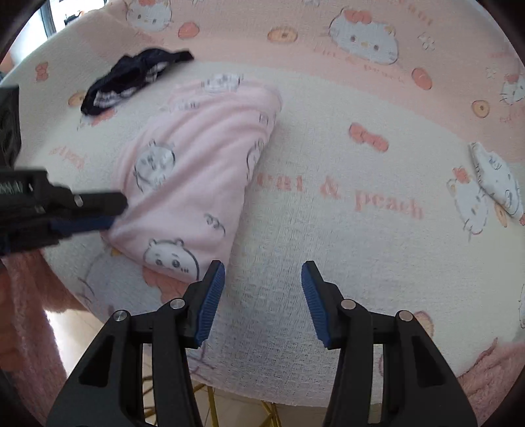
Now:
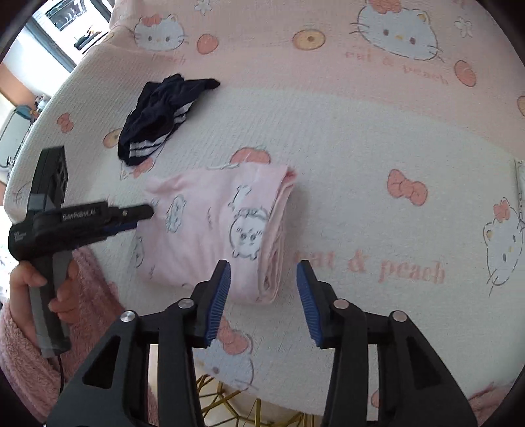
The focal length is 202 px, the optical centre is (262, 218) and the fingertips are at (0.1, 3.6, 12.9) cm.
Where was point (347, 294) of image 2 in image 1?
[324, 218]
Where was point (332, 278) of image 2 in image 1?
[304, 200]
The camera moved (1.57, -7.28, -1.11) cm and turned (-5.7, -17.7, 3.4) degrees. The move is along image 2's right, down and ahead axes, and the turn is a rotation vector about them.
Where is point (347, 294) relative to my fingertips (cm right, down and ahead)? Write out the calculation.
Same point in image 1: (324, 218)
Lens distortion: too large to triangulate
Estimated depth ≈ 19.8 cm
Right of the camera ≈ 9.5 cm
Down from the camera ≈ 8.3 cm
Offset = (right, down, depth) - fingertips = (9.5, 8.3, 19.8) - (0.1, 3.6, 12.9) = (9.4, 4.7, 6.9) cm
Between the fingers? no
